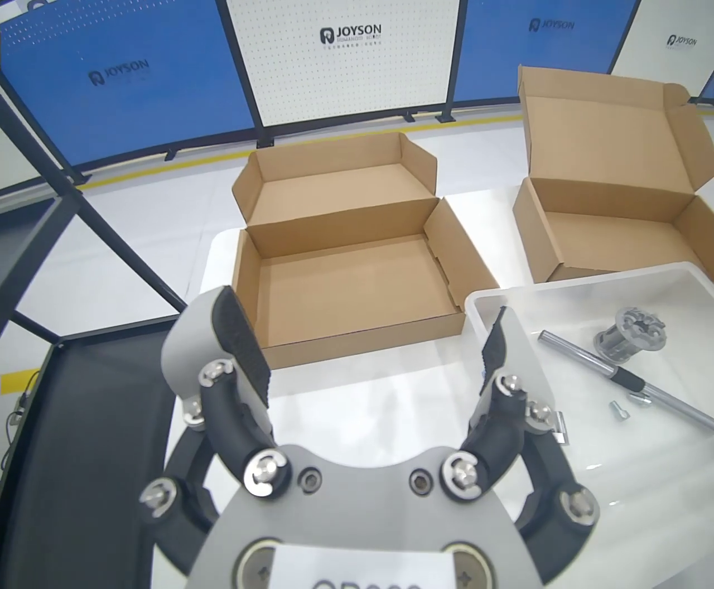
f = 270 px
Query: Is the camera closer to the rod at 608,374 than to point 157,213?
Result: yes
